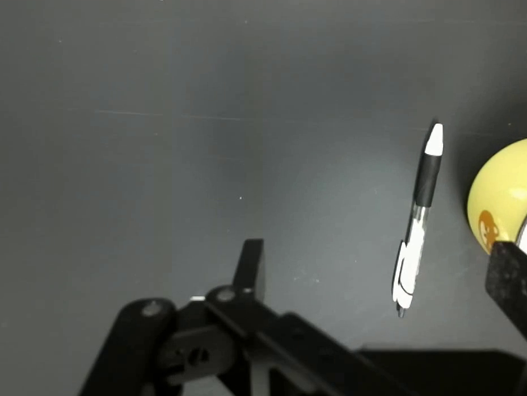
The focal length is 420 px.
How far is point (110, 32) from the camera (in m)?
0.26
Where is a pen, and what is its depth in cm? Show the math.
Position in the image: (410, 246)
Opposite edges: (398, 314), (435, 123)
Span in the image = sqrt((435 - 398)**2 + (314 - 123)**2) = 195 px
Physical span ~ 13.8 cm
Distance = focal length * physical span / span in the image = 420 * 13.8 / 195 = 29.7 cm
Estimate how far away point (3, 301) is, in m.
0.32
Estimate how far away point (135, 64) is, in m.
0.26
